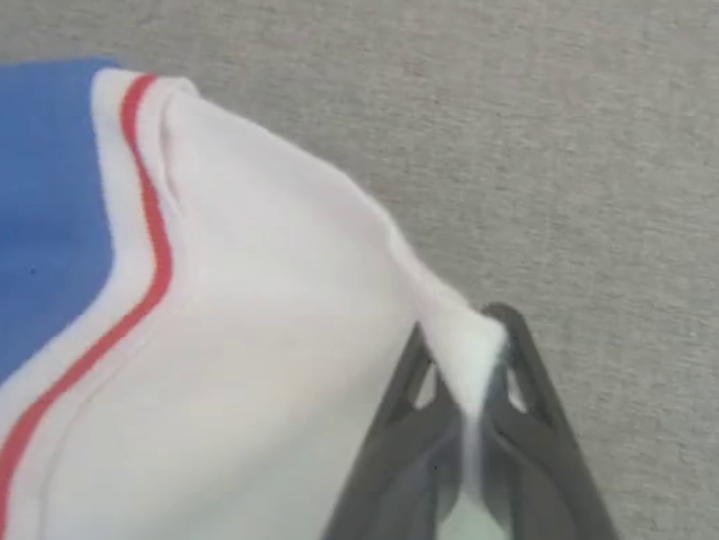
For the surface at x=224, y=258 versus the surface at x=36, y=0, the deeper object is the surface at x=36, y=0.
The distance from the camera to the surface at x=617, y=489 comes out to 153 mm.
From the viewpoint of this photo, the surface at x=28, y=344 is 157 mm away.
